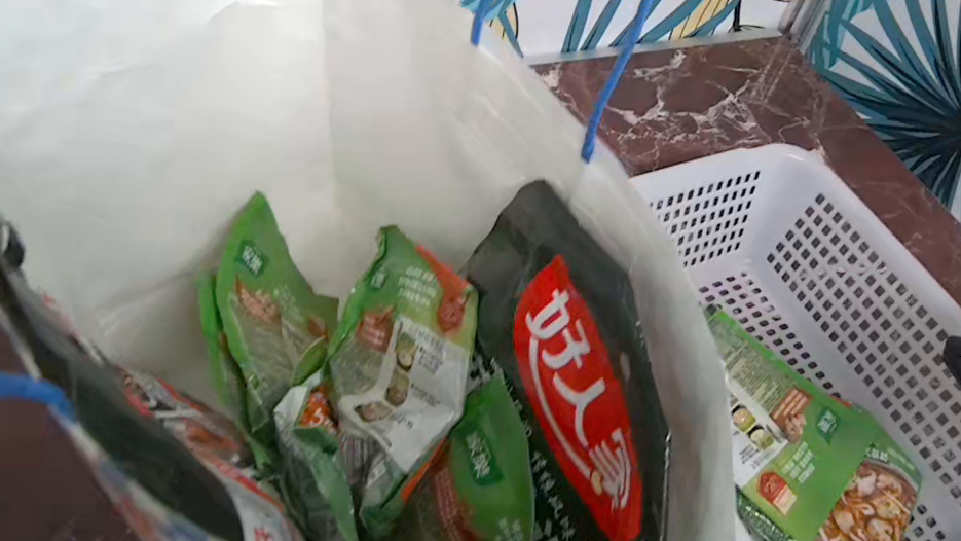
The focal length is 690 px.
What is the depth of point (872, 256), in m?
0.558
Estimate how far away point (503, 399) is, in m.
0.307
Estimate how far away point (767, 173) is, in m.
0.592
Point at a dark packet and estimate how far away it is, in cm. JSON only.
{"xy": [558, 304], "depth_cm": 27.1}
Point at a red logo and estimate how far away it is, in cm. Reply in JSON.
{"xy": [571, 382], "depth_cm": 27.0}
